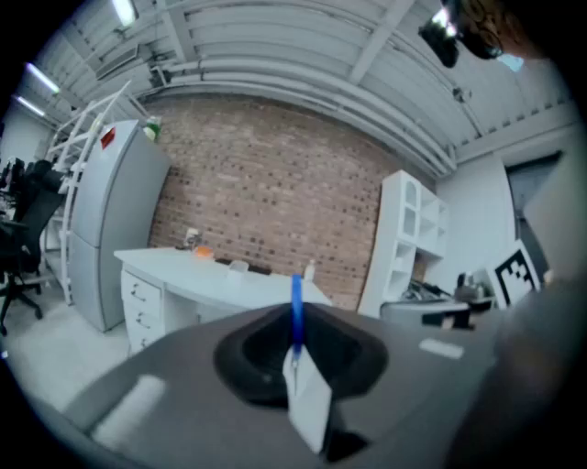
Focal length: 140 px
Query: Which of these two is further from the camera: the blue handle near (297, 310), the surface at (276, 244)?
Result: surface at (276, 244)
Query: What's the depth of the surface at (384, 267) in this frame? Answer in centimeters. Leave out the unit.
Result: 105.5
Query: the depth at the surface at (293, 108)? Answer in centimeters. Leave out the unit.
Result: 120.3
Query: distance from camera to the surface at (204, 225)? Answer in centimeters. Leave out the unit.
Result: 103.8
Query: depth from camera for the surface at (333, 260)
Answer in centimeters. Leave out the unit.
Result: 122.3
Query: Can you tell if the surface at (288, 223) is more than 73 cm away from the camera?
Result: Yes.
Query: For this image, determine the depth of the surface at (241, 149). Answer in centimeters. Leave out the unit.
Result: 110.3
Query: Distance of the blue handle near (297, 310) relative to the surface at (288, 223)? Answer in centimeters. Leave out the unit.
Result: 107.3
